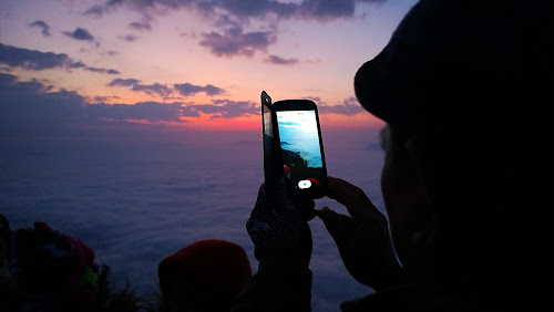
Seen from the camera, the orange knit hat located at [208, 269] lies at a depth of 86.0 cm.
The direct distance between the smartphone located at [300, 146] and point [545, 186] works out to 37.4 cm.
The difference in camera distance, point [193, 268] minus point [542, 163], is 61.3 cm.
The smartphone sits 58.9 cm from the camera.
Measured in 3D, the distance from point [503, 94] to the orange knit hat located at [208, 269] is 73.5 cm.
